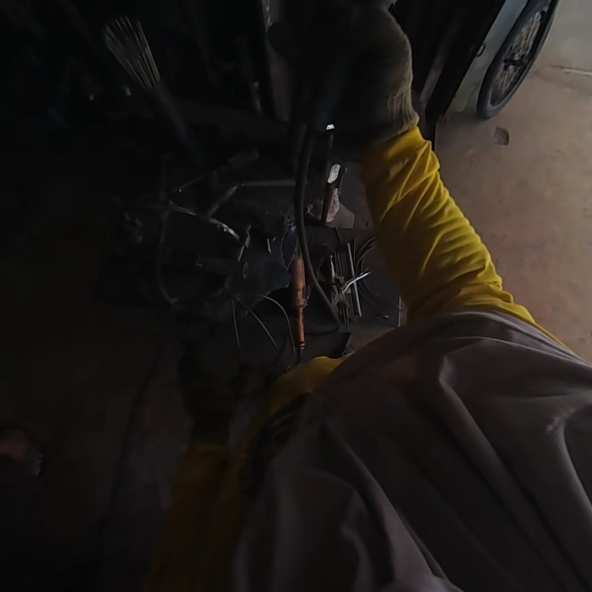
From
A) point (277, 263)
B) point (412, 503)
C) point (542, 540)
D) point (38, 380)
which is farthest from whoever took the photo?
point (38, 380)

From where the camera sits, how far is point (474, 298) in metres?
0.293

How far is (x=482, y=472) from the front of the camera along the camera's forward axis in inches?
6.73

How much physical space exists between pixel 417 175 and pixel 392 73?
97 mm

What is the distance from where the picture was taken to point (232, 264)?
0.602 meters

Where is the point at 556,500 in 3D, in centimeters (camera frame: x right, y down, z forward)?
(13.2, 10.4, 14.4)

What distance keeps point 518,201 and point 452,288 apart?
1.676 m

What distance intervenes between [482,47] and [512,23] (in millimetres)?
114

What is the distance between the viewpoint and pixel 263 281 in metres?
0.621

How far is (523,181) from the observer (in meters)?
1.541

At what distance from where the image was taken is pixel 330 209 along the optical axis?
1.300m

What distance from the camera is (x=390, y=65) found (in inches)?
10.23

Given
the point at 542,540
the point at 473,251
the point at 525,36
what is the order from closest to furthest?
the point at 542,540
the point at 473,251
the point at 525,36

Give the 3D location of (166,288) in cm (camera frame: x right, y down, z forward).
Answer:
(-27.0, -1.5, 59.2)

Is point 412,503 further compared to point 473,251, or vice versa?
point 473,251

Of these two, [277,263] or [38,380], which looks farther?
[38,380]

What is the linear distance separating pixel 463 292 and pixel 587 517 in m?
0.200

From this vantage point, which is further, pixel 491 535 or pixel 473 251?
pixel 473 251

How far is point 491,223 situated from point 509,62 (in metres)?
0.807

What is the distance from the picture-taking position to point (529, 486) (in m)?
0.154

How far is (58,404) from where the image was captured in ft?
5.044

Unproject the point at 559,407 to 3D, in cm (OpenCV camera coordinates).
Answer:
(16.2, 6.9, 17.4)

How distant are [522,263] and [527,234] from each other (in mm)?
261
